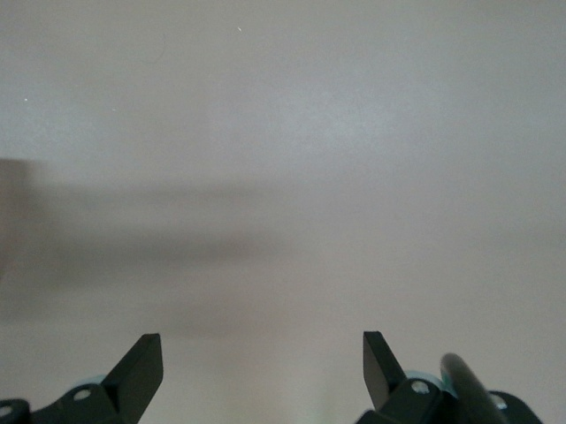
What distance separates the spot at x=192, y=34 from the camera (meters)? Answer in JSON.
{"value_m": 0.535}
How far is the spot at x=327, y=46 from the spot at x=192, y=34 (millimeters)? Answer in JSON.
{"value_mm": 214}
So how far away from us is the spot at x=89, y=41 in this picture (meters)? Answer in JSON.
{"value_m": 0.536}
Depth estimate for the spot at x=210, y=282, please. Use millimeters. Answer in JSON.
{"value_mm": 611}
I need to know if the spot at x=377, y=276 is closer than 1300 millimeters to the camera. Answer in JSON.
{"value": true}
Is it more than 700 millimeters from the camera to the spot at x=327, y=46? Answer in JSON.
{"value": false}
